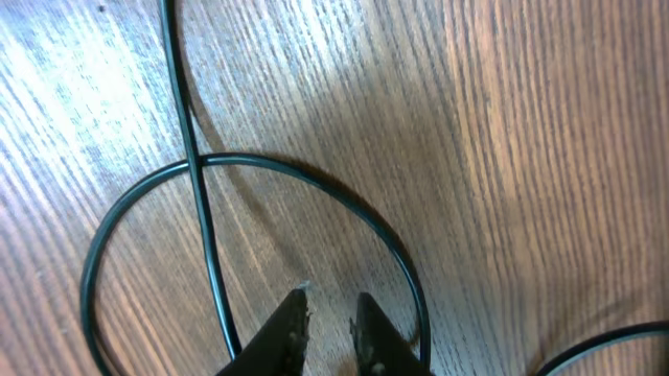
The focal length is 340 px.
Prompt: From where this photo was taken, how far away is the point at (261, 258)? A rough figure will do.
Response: 5in

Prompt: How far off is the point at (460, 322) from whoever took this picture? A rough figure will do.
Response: 5in

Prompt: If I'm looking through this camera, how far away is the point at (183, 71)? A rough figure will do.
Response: 4in

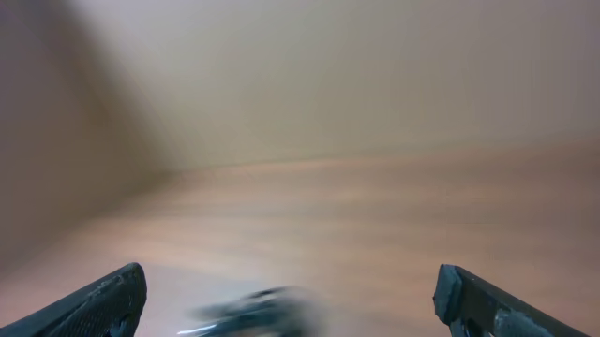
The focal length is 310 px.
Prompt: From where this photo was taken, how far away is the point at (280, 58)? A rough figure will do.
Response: 27in

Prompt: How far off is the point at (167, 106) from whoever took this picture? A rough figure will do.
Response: 38in

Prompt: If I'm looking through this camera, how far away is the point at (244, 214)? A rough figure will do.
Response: 23in

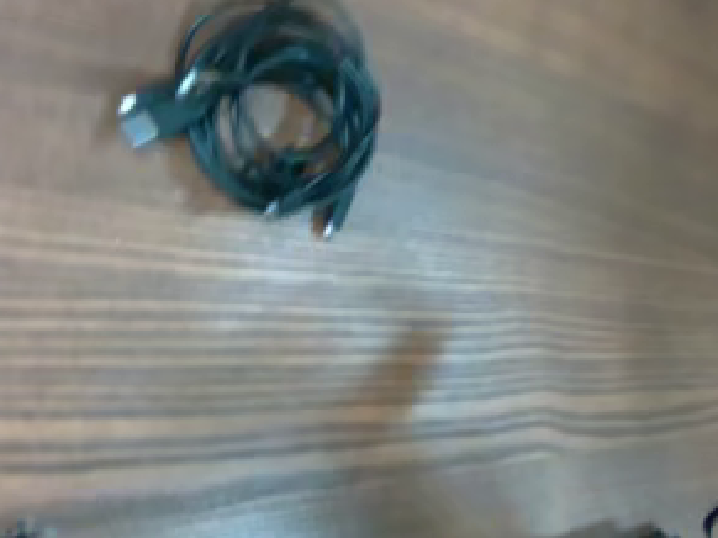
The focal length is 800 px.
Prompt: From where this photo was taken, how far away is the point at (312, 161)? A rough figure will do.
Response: 16in

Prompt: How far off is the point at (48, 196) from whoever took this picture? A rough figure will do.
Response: 13in

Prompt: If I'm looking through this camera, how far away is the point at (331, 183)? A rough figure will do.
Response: 16in

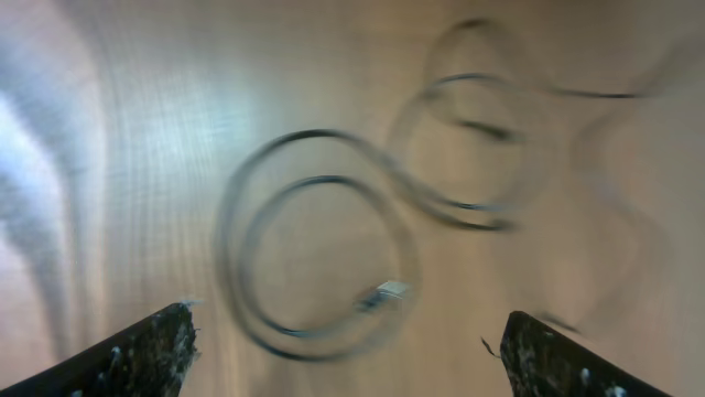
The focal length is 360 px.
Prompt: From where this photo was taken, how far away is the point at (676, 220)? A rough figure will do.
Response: 17in

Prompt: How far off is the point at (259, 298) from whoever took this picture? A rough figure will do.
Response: 9in

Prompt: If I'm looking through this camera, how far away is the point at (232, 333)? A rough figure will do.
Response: 9in

